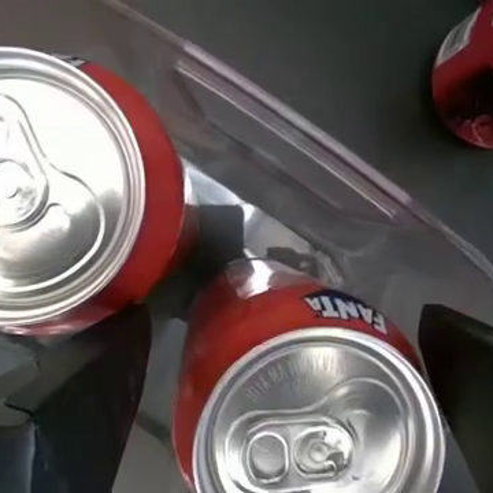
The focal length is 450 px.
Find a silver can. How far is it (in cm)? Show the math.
Position in the image: (322, 423)
Endpoints: (203, 410), (437, 410)
Span in the image = 437 − 203 = 234 px
Physical span ≈ 4.7 cm
Depth = focal length × physical span ÷ span in the image = 450 × 4.7 ÷ 234 = 9.0 cm
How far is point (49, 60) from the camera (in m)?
0.086
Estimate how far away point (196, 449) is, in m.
0.086
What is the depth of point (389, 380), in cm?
8.8
